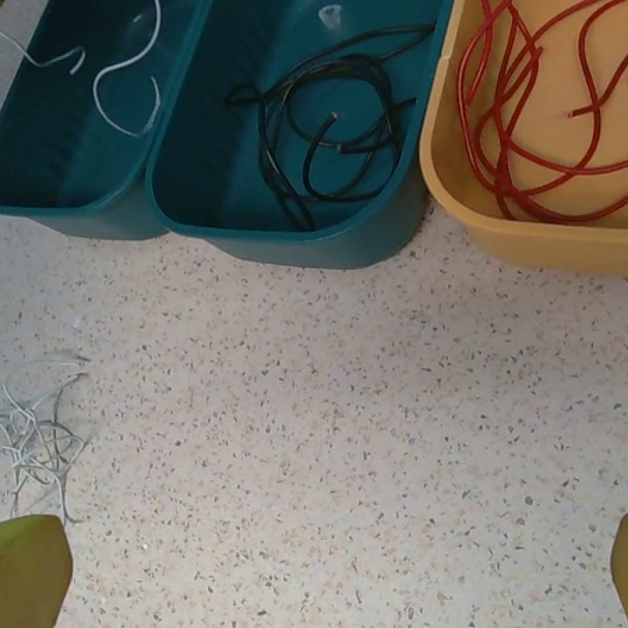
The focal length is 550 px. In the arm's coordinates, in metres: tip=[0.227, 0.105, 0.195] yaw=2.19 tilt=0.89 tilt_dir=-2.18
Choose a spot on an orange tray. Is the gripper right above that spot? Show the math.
Orange tray: at (581, 251)
Where the gripper would land: (489, 543)
Gap right in the picture ≈ 0.056 m
Gap up in the picture ≈ 0.113 m
Picture right, in the arm's axes = (cos(yaw), sin(yaw)) = (cos(2.19), sin(2.19)) = (-0.580, 0.814)
Picture up, in the arm's axes = (-sin(yaw), cos(yaw)) = (-0.814, -0.580)
Move = gap right × picture right + gap up × picture up = 0.056 × (-0.580, 0.814) + 0.113 × (-0.814, -0.580) = (-0.124, -0.020) m
New position = tip + move = (0.227, 0.105) + (-0.124, -0.020) = (0.103, 0.085) m
Length of the move = √((-0.124)² + (-0.020)²) = 0.126 m
Lined up (within 0.02 m)? 0.126 ≥ 0.02, so no
